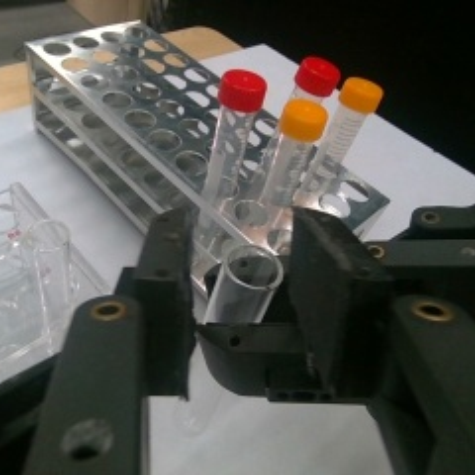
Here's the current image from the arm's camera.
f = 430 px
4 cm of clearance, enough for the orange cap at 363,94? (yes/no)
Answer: Yes
